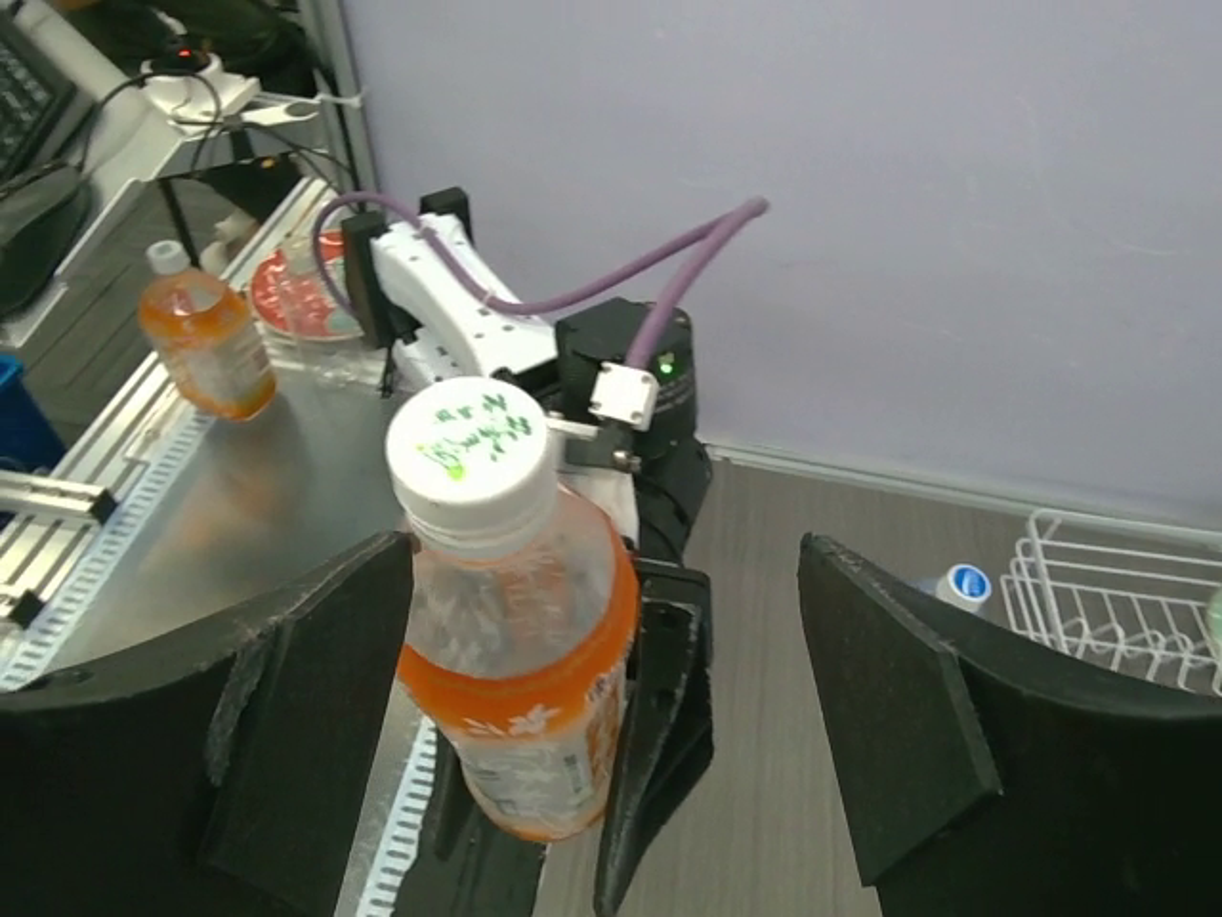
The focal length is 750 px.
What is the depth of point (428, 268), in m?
0.491
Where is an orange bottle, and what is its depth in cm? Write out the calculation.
Pixel: (197, 323)
Edges: (152, 247), (253, 416)
Apparent size = √((253 - 152)² + (416 - 247)²) = 197 px
Real size ≈ 20.2 cm
Distance from the camera = focal length · real size / apparent size = 750 · 20.2 / 197 = 76.9 cm
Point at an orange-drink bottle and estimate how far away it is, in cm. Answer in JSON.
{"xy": [524, 602], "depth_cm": 15.3}
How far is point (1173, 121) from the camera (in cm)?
55.8
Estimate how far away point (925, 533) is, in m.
0.798
